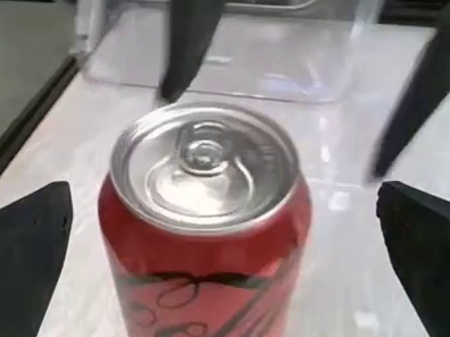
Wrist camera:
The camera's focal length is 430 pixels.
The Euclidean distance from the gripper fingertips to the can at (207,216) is 1.0cm.
